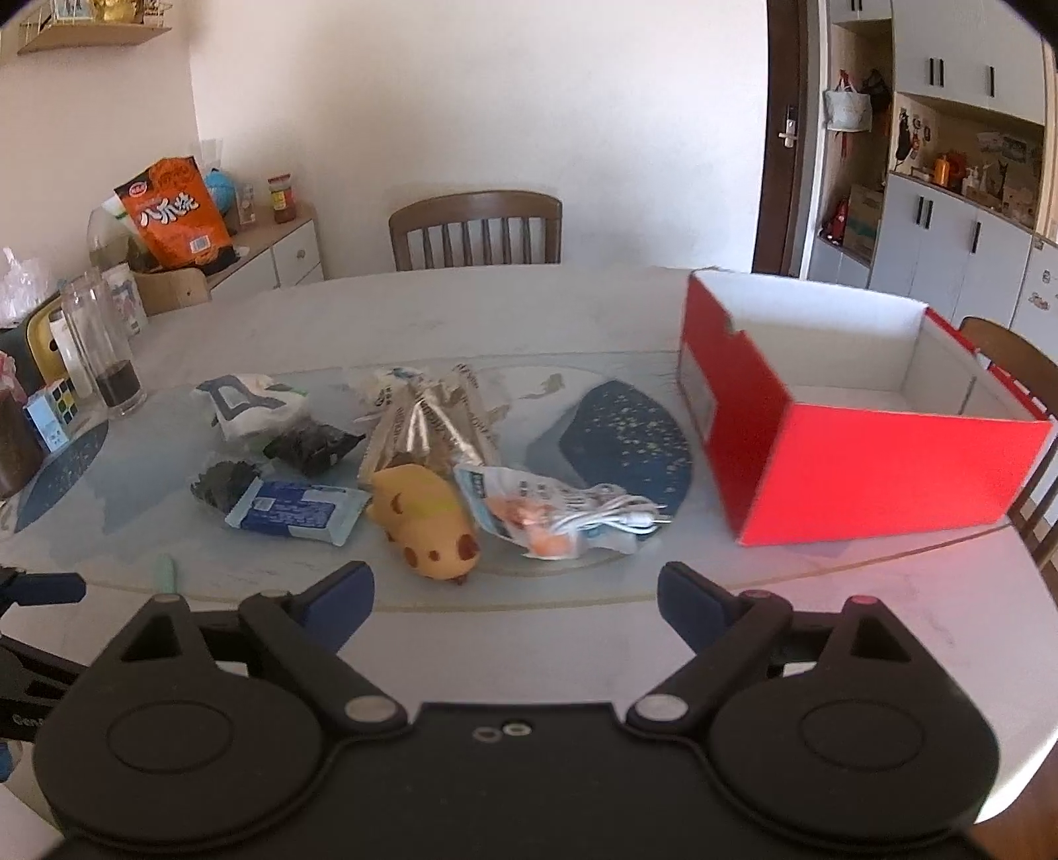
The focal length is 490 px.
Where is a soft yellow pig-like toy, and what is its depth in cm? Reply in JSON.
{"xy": [416, 506], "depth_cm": 26.7}
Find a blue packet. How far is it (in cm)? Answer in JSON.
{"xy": [284, 509], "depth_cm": 31.1}
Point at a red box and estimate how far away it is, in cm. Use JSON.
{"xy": [843, 413], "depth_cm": 21.7}
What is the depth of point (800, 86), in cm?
206.0
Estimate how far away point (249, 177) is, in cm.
112.9
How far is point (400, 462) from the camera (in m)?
0.33
